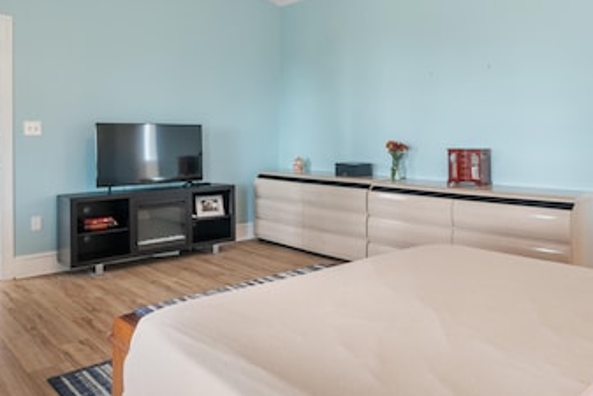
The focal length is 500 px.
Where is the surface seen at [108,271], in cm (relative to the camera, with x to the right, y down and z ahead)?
(-150, 57, 458)

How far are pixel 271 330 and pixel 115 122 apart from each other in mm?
3859

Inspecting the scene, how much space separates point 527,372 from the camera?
3.49 ft

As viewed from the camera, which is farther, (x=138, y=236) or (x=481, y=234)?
(x=138, y=236)

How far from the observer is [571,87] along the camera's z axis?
10.1 ft

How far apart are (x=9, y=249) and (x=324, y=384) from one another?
4.02 metres

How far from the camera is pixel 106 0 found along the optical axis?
4.59m

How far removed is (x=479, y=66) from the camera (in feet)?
11.9

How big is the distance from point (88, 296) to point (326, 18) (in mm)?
3231

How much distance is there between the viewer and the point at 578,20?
2.97 meters

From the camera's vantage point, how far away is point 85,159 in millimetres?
4695

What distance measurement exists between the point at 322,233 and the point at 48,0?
2.99 m

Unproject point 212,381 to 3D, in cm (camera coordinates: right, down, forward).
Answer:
(-16, 38, 116)

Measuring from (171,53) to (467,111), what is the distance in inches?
114

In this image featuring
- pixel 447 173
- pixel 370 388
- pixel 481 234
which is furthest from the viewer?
pixel 447 173

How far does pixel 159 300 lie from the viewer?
146 inches

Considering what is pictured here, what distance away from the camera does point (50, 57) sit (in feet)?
14.5

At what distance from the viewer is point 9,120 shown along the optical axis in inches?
170

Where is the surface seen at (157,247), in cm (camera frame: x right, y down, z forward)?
(-116, 39, 472)

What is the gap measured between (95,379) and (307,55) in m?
3.72

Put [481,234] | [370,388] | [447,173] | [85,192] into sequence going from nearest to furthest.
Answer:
1. [370,388]
2. [481,234]
3. [447,173]
4. [85,192]

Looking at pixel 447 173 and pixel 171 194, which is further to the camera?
pixel 171 194

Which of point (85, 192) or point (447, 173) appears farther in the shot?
point (85, 192)
